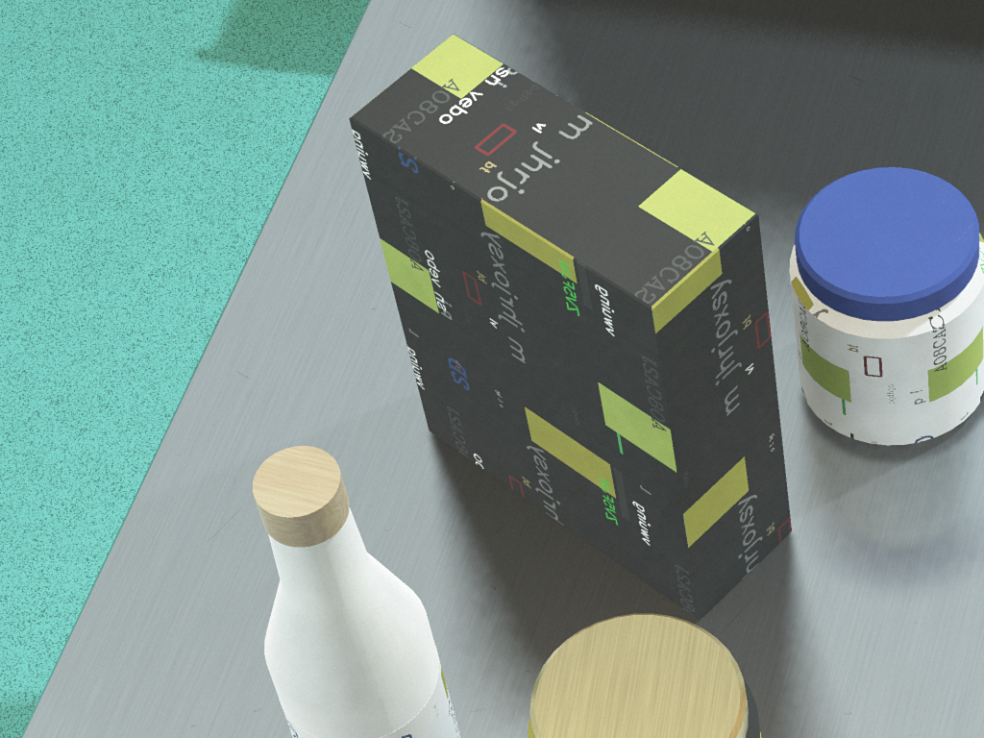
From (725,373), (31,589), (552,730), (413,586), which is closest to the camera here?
(552,730)

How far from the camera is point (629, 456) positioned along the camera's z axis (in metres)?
1.133

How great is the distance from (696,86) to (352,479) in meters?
0.272

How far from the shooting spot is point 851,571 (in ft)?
3.912

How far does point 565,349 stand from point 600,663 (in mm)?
133

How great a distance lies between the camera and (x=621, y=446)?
1.132 m

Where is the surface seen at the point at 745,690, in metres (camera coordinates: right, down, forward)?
(0.090, 0.115, 1.030)

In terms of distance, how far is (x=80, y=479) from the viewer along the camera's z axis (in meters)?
2.370

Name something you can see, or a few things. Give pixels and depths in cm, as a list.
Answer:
- box [581,320]: 108.5 cm
- bottle [342,616]: 99.9 cm

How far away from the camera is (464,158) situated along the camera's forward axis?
3.600ft

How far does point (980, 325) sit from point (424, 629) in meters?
0.300

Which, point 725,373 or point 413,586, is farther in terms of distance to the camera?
point 413,586

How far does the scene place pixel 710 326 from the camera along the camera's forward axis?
107.3 cm

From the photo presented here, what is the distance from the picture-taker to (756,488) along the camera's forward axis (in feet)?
3.825

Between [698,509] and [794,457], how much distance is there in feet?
0.356

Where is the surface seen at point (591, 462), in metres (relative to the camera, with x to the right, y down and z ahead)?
(0.040, 0.038, 1.163)

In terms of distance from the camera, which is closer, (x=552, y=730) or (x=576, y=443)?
(x=552, y=730)

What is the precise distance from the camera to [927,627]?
3.836ft
